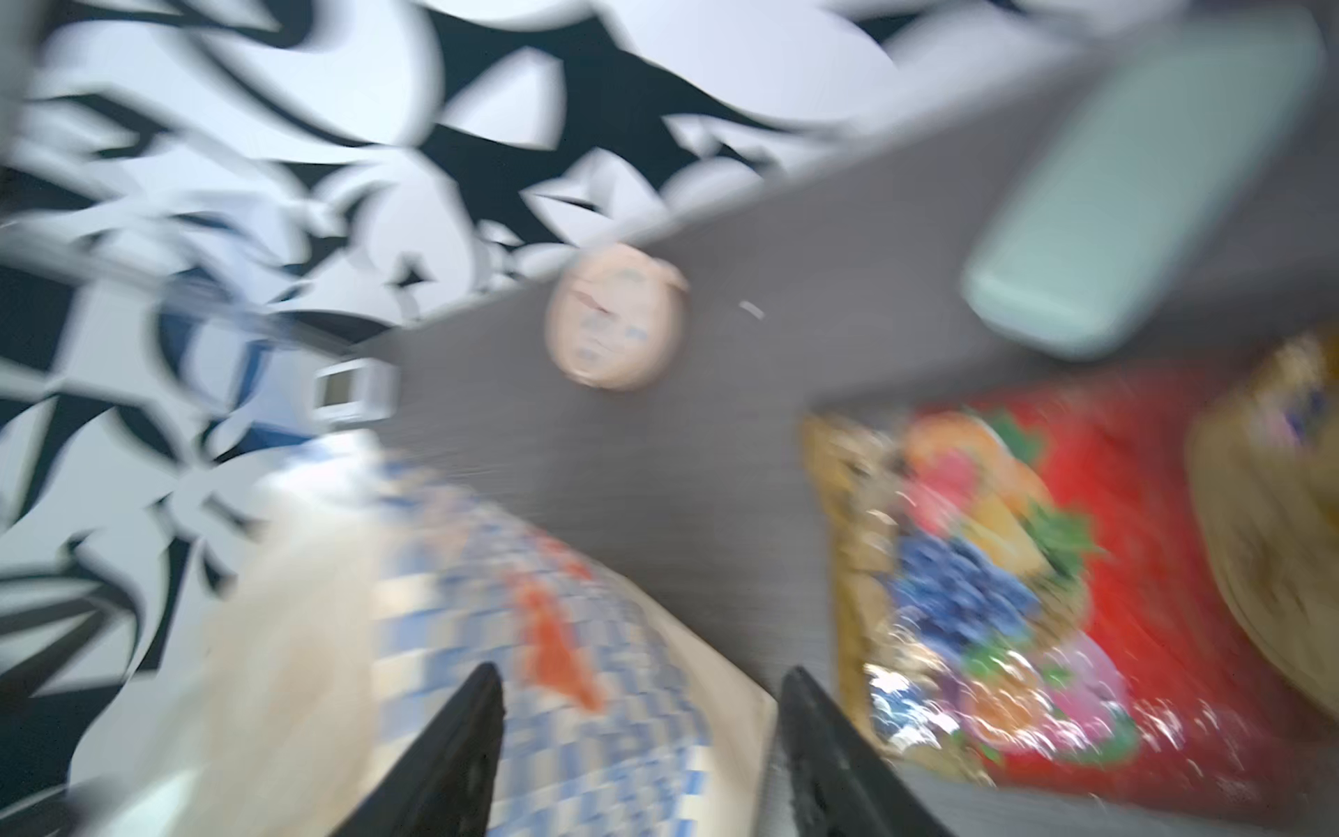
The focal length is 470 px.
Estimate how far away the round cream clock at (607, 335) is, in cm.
41.4
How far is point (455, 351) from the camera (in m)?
0.625
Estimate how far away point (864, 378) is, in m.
0.336
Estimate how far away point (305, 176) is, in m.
0.480
